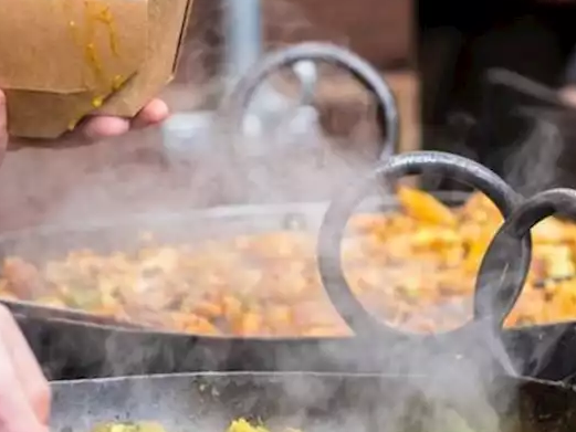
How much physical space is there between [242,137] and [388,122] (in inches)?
9.8

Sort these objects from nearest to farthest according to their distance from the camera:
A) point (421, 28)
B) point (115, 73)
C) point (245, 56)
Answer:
point (115, 73), point (245, 56), point (421, 28)

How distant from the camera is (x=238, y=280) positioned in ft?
5.98

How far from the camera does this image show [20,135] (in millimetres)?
1316

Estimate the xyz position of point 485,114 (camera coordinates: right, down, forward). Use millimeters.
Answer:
(323, -166, 2700)

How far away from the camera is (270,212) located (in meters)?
2.00

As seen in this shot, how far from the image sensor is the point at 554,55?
4.69 meters

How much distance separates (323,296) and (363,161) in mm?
410

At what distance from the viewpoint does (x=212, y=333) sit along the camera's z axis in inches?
59.4

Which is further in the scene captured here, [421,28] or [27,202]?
[421,28]

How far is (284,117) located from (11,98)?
98 centimetres

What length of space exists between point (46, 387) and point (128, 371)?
0.45 meters

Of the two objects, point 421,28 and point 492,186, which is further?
point 421,28

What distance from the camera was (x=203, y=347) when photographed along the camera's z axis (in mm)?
1351

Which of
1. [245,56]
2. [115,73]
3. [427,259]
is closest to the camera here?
[115,73]

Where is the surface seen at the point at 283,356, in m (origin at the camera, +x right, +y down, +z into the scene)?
(0.00, 0.11, 1.33)

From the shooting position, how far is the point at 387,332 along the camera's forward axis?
4.32 ft

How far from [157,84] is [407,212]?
823mm

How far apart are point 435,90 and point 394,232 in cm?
262

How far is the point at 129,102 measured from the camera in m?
1.26

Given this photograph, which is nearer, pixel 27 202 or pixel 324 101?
pixel 27 202

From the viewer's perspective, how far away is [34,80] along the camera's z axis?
1.23 meters

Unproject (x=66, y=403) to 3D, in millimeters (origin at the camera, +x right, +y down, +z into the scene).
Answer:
(-164, 139, 1230)
